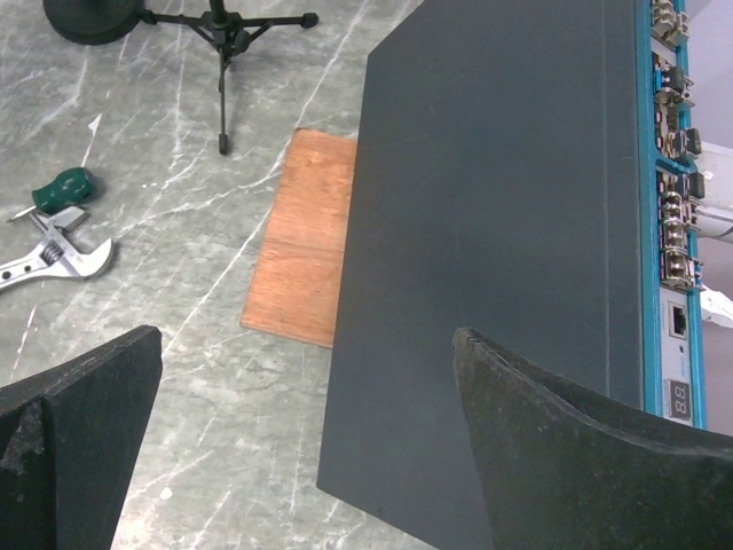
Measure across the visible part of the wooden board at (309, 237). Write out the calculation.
Actual size ≈ 21.9 cm
Edges: (285, 336), (335, 136)
Apparent size = √((335 − 285)² + (336 − 136)²) = 206 px
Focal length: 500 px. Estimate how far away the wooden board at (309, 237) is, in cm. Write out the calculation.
Depth = focal length × actual size / apparent size = 500 × 21.9 / 206 = 53.2 cm
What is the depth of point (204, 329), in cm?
49.3
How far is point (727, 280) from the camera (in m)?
0.469
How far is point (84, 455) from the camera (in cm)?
10.3
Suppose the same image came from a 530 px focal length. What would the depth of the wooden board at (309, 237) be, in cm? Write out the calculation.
Depth = focal length × actual size / apparent size = 530 × 21.9 / 206 = 56.3 cm
